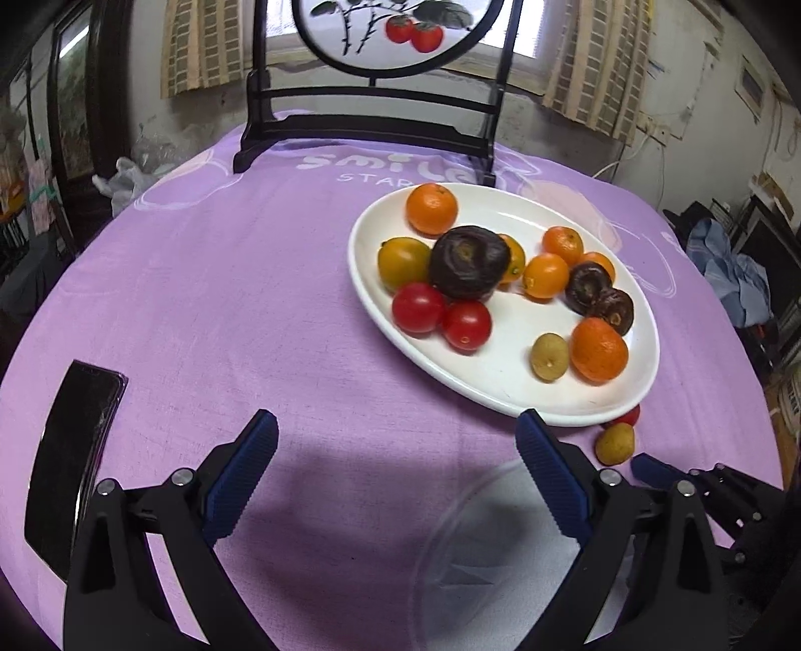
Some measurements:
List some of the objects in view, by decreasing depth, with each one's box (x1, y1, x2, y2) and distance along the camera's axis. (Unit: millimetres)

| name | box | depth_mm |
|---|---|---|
| black metal stand | [233, 0, 524, 186] | 366 |
| orange citrus fruit | [542, 226, 584, 266] | 241 |
| orange citrus fruit | [406, 183, 458, 236] | 238 |
| orange citrus fruit | [577, 251, 616, 283] | 221 |
| orange citrus fruit | [499, 234, 526, 284] | 207 |
| orange citrus fruit | [522, 253, 569, 299] | 207 |
| dark brown mushroom | [565, 262, 612, 315] | 205 |
| dark brown mushroom | [588, 288, 634, 336] | 184 |
| white oval plate | [348, 183, 660, 427] | 174 |
| red cherry tomato | [442, 301, 492, 352] | 168 |
| red cherry tomato | [391, 282, 447, 334] | 167 |
| orange citrus fruit | [570, 317, 629, 384] | 159 |

